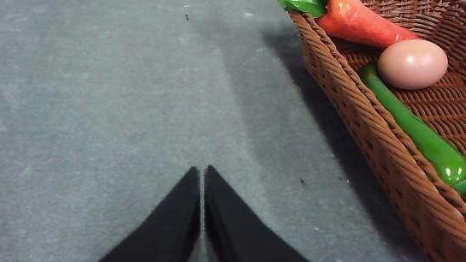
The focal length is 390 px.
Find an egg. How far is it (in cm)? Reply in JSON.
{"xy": [410, 65], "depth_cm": 33.3}
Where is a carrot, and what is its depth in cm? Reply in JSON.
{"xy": [343, 16], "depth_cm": 36.4}
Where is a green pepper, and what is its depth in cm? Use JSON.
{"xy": [451, 166], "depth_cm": 23.1}
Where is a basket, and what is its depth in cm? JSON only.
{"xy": [434, 215], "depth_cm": 18.0}
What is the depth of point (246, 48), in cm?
42.9
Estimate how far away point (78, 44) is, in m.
0.414
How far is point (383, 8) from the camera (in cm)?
41.6
